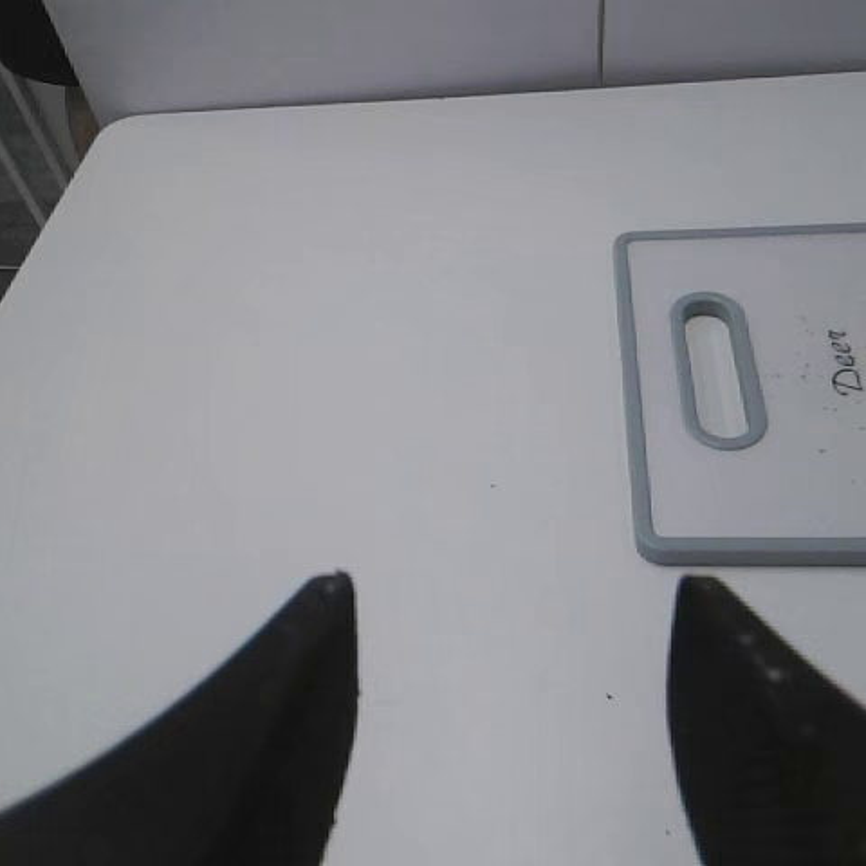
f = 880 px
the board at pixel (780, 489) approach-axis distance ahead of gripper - 27 cm
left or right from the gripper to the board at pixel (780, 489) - right
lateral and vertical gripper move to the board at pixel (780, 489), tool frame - right 13 cm and down 11 cm
